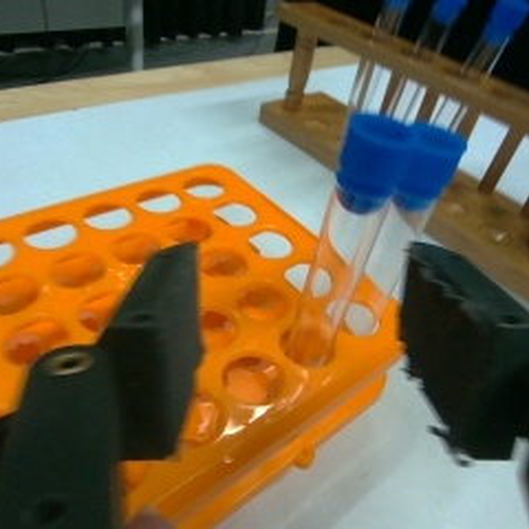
Q1. Left or right: which way does the blue-capped tube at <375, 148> travel to reach the wooden tube rack at <527, 250> in this shot?
A1. right

Q2. If the robot picked up the wooden tube rack at <527, 250> and carried it to the blue-capped tube, would that object end up farther from the camera or closer to it than where it started?
A2. closer

Q3. Answer down or up: on screen, which way is the wooden tube rack at <527, 250> from the blue-capped tube?
A3. down

